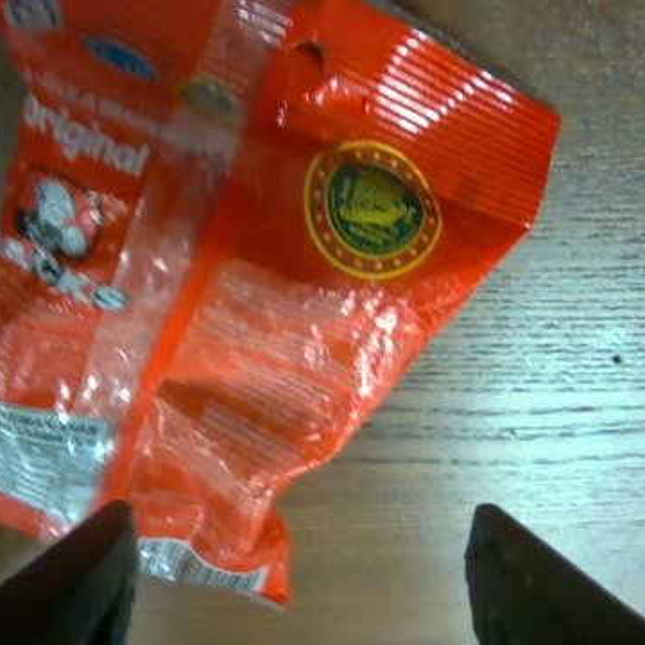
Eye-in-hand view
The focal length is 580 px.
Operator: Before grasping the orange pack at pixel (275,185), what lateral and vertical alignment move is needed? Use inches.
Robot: left: 0.2 inches, up: 1.9 inches
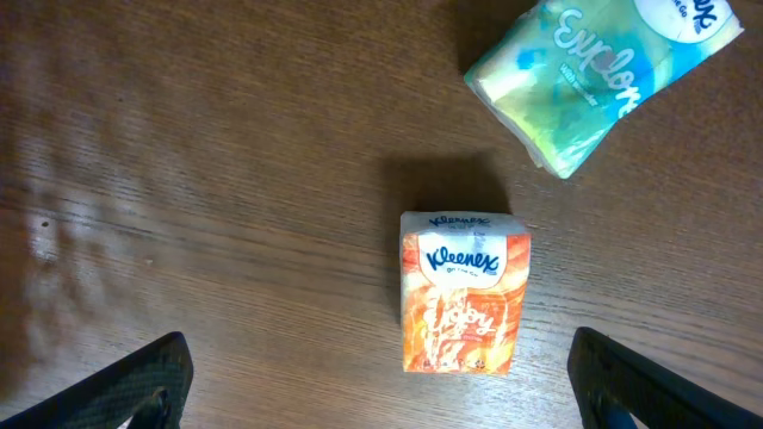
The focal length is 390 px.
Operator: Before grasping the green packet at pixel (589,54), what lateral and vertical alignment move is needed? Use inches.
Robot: right: 2.7 inches, up: 2.5 inches
